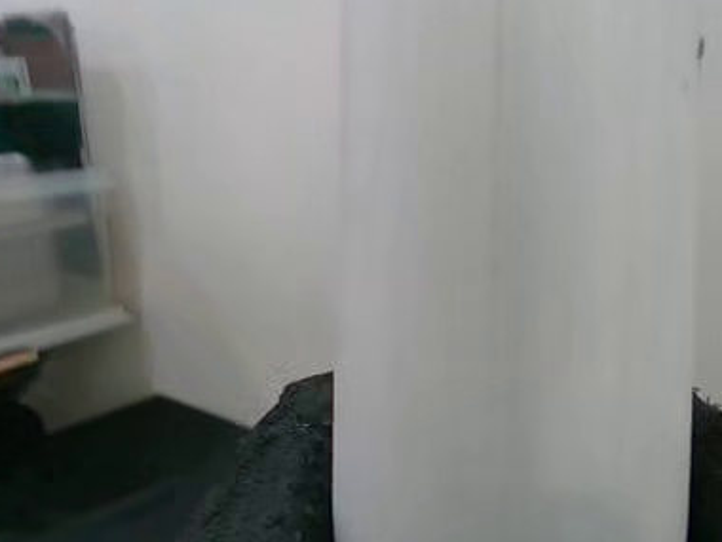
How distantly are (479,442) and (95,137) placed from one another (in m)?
0.749

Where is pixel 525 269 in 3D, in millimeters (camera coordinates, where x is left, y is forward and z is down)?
(-13, 60, 0)

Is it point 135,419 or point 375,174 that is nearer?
point 375,174

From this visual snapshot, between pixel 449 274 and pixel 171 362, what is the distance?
77.0 centimetres

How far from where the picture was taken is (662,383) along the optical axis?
0.062 metres

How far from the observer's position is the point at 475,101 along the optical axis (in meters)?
0.061

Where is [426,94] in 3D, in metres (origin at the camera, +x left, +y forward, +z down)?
(-0.005, 0.063, -0.014)

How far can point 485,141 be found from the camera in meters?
0.061

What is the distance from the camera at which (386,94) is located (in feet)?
0.212

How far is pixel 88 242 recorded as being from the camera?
0.743 m

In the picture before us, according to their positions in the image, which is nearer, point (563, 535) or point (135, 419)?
point (563, 535)

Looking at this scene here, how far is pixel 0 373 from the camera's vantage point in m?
0.661

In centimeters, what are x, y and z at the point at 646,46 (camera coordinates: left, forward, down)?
(-2.3, 6.2, -1.8)

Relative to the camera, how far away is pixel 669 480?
62mm

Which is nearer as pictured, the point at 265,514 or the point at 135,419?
the point at 265,514

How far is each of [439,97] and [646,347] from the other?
0.026 metres

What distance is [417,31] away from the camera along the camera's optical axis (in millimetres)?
63

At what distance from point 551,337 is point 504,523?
0.015 meters

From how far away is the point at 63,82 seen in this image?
0.717 metres

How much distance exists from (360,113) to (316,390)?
0.030 meters
